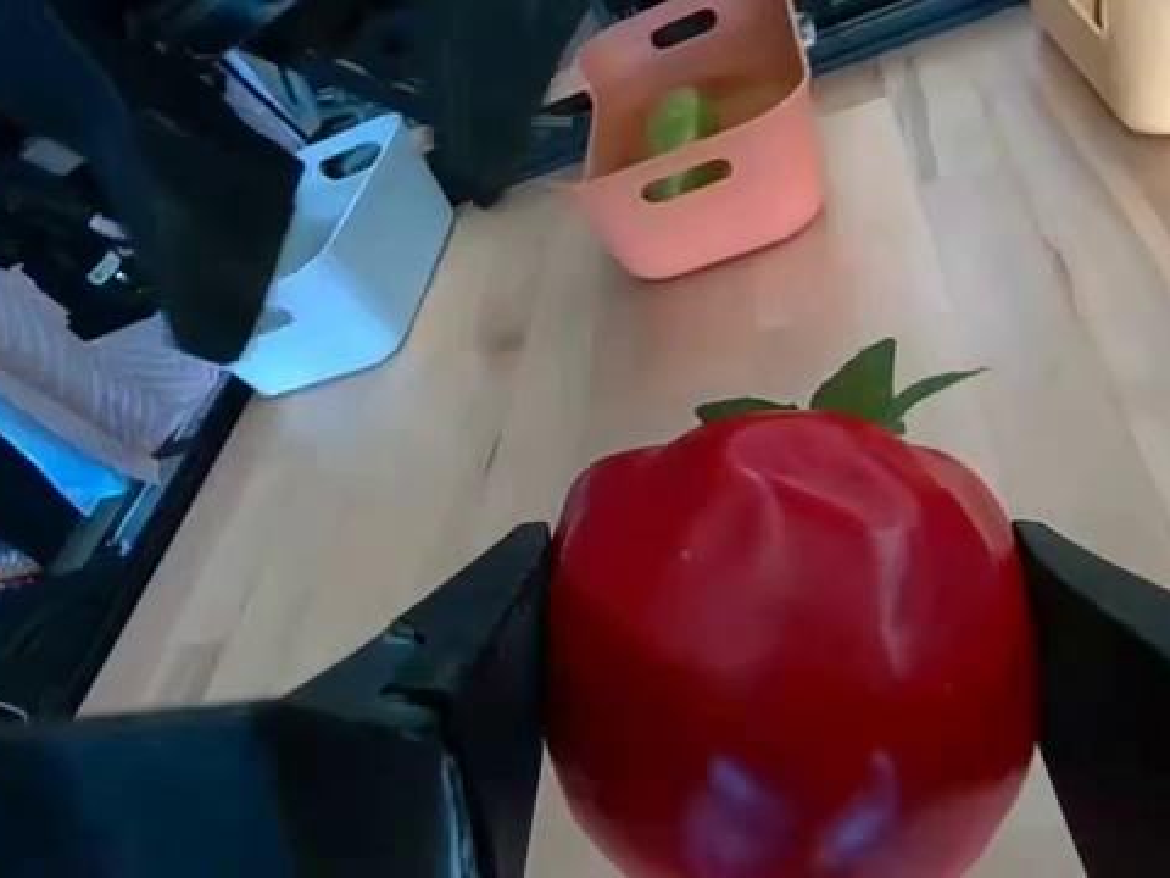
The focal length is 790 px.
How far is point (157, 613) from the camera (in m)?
0.440
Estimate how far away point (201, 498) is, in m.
0.501
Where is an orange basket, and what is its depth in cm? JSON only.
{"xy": [720, 47], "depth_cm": 53.1}
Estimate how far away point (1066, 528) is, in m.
0.274
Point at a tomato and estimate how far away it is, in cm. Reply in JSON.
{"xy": [795, 671], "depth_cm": 7.6}
